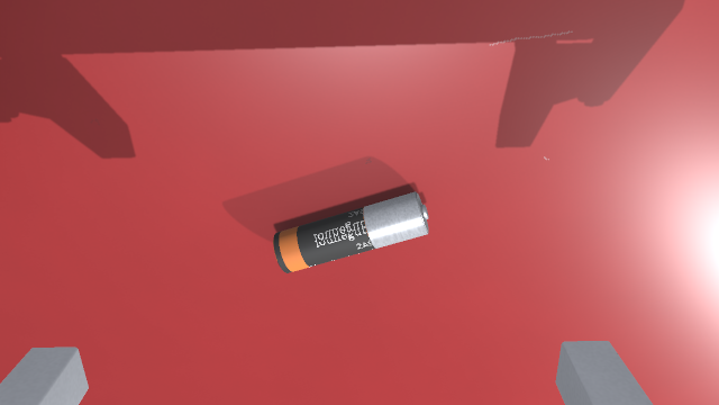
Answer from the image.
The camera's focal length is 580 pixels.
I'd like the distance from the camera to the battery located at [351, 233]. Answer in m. 0.184 meters.
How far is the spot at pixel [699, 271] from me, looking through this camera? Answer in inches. 8.5 inches.
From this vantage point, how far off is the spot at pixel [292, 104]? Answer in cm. 17.0 centimeters.
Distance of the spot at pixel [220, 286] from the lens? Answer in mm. 215 millimeters.
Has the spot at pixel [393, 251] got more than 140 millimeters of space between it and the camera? Yes.
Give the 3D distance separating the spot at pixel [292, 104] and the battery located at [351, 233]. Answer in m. 0.045 meters.
